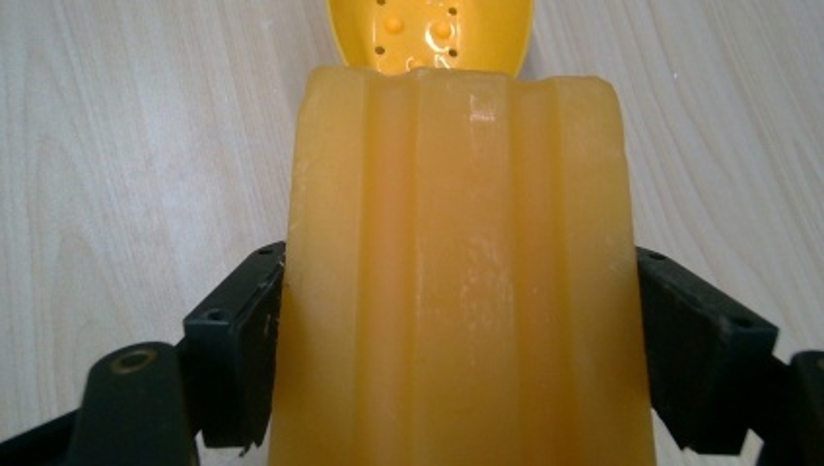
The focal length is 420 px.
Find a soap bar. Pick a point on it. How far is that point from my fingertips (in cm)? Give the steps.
Where the fingertips would meet: at (444, 257), depth ≈ 11.2 cm
Soap bar: at (461, 344), depth ≈ 7.4 cm
Forward = object depth − fingertip depth = 7.4 − 11.2 = -3.8 cm
Right of the fingertips ≈ 0.0 cm
Down from the fingertips ≈ 1.3 cm
Total distance = √(forward² + right² + down²) = √((-3.8)² + 0.0² + 1.3²) = 4.0 cm
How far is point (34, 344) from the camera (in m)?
0.17
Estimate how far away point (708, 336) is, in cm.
6.5
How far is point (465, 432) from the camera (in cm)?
7.1
